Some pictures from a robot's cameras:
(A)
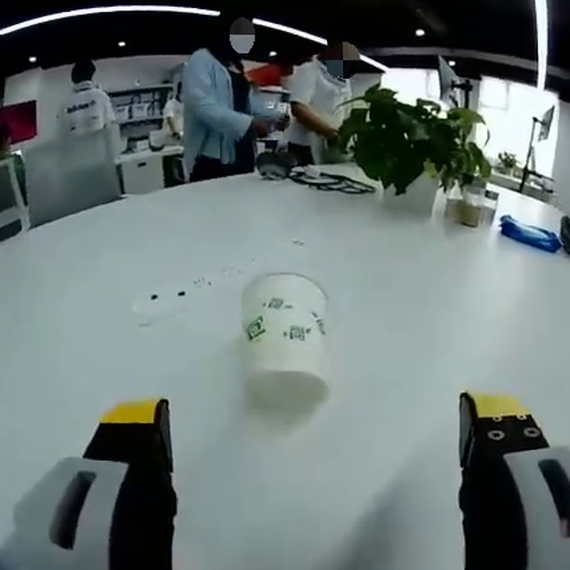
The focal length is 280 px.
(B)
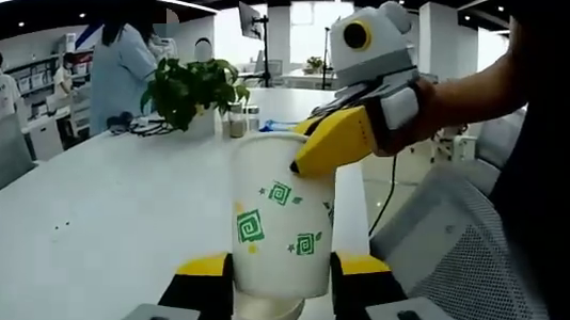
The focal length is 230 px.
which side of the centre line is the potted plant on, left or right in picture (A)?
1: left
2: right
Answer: 2
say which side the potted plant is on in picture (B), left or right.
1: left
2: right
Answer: 1
